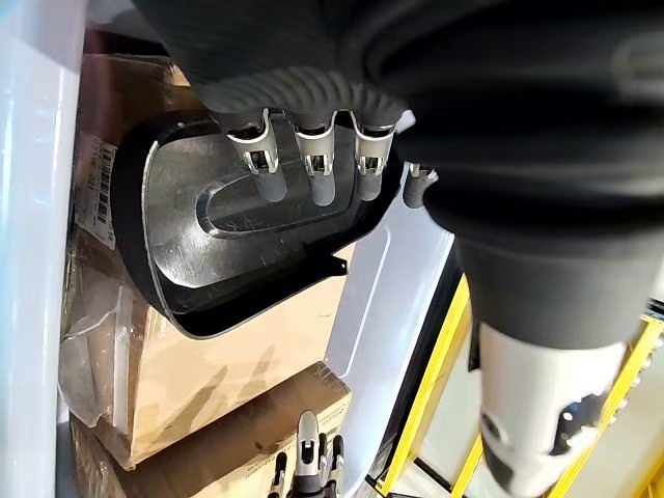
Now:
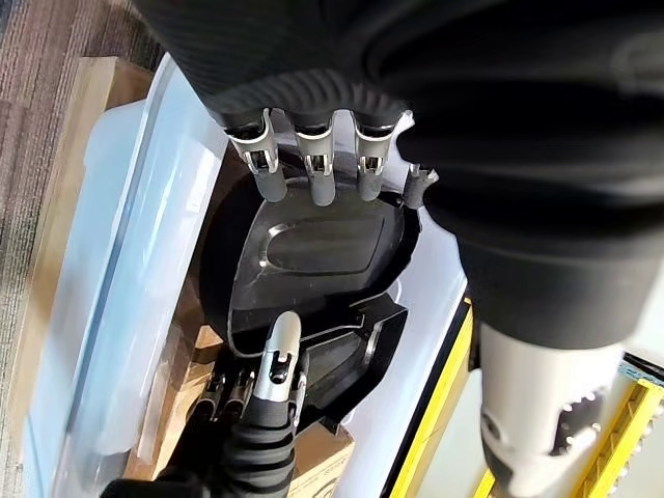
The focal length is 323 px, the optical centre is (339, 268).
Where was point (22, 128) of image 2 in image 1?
out of view
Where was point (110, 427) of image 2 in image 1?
[17, 405]
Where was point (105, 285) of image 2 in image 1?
out of view
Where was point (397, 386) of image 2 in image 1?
[393, 336]
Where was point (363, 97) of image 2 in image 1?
on the gripper
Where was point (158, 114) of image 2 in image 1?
out of view
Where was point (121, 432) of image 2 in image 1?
[34, 409]
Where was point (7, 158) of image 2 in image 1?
out of view
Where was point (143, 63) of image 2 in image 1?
out of view
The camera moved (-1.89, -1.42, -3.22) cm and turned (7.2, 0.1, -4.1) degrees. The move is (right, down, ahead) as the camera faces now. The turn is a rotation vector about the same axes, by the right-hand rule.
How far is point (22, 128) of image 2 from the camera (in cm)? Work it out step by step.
Same point in image 1: out of view, so can't triangulate
Depth by eye ≈ 40.0 cm
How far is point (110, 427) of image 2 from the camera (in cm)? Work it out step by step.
Same point in image 1: (17, 405)
Lens distortion: small
With the camera's turn undone = (17, 405) rotated by (-7.2, -0.1, 4.1) degrees = (-15, 430)
Shift in x = -15 - 110 = -125 px
Pixels from centre = -15 - 339 = -354 px
Depth = (focal length × move right - pixels from centre × move ahead) / shift = (323 × (-1.89) - (-354) × (-3.22)) / (-125) = (-610.47 - 1139.88) / (-125) = -1750.35 / (-125) = 14.0 cm
